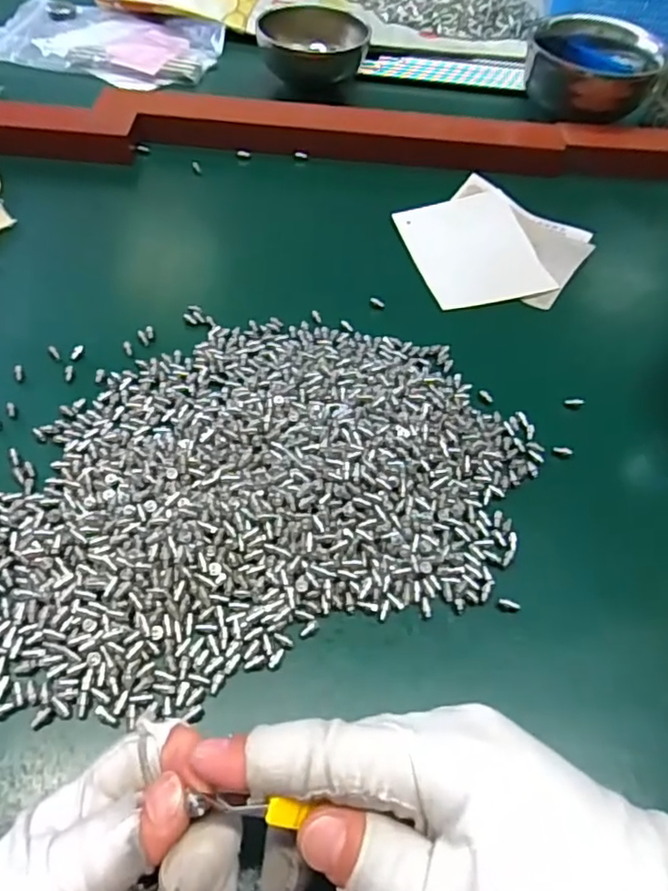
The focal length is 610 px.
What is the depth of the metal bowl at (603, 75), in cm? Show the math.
Edge pixels: (525, 64), (664, 64)
Physical size ≈ 13.1 cm
Apparent size = 664 - 525 = 139 px
Distance = focal length × physical size / apparent size = 610 × 13.1 / 139 = 57.5 cm
